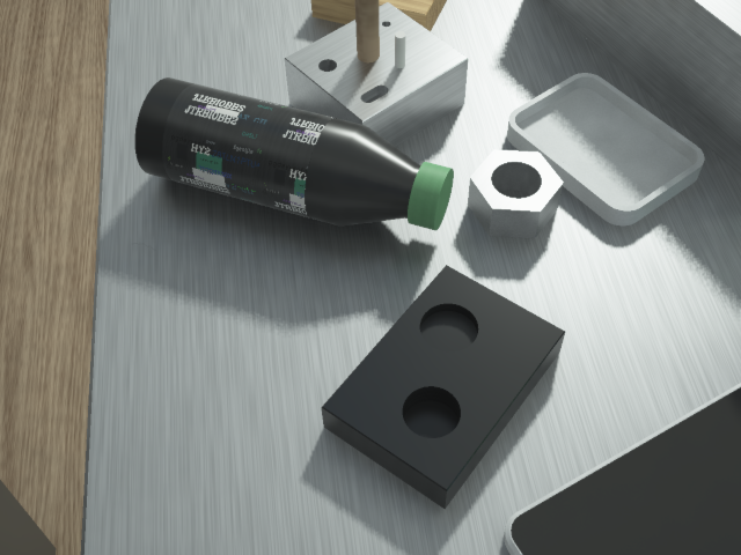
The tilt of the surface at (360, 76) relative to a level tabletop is 0 degrees.
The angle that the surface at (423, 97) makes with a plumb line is 0 degrees.
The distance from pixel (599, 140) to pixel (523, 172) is 2.2 inches.
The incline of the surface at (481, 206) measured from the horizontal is 90 degrees.
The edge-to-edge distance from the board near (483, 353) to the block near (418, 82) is 3.4 inches.
